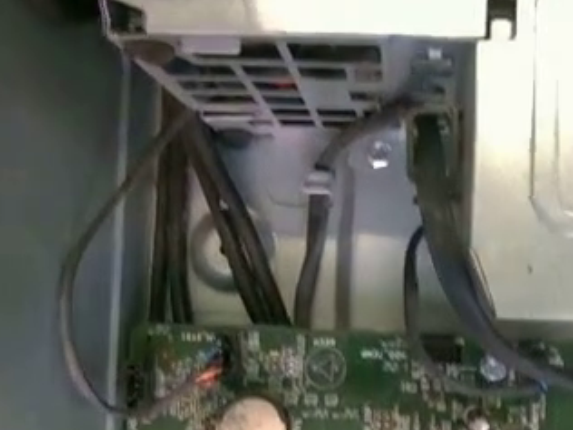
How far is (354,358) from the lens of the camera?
0.21 m

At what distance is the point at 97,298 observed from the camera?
206 millimetres

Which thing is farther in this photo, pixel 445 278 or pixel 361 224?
pixel 361 224

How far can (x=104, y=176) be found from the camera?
21.0 centimetres

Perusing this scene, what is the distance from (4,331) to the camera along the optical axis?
159 mm

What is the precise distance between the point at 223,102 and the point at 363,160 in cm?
5.1

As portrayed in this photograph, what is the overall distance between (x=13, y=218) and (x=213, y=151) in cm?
8.1

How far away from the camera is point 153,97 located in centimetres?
23.0

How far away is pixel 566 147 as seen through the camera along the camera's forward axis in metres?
0.13

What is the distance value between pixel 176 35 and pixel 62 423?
0.335 ft

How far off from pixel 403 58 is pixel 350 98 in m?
0.04

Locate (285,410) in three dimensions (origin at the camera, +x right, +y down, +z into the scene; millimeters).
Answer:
(0, 59, 214)

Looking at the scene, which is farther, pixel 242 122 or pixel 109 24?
pixel 242 122

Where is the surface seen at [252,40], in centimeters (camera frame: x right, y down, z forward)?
(-0.6, -3.5, 15.0)

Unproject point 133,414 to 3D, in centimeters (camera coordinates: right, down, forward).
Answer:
(-4.2, 5.6, 20.3)

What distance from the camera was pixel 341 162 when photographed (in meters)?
0.23

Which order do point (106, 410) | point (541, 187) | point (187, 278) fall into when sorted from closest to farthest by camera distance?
point (541, 187), point (106, 410), point (187, 278)

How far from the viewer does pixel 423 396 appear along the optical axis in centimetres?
20.9

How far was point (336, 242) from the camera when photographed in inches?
9.13

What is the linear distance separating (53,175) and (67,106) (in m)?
0.02

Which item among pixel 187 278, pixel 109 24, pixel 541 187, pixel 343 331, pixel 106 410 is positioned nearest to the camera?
pixel 541 187

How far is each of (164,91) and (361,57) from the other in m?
0.09
